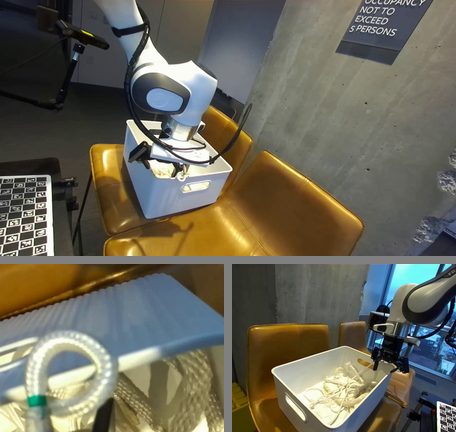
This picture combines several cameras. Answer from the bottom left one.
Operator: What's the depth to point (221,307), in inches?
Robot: Around 10.5in.
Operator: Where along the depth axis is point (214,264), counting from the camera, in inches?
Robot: Around 10.0in.
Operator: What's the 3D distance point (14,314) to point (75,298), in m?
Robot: Around 0.053m.
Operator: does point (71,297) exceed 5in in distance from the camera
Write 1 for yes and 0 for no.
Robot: 1
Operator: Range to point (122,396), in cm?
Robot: Around 26.4cm.
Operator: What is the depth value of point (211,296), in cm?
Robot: Around 26.0cm.
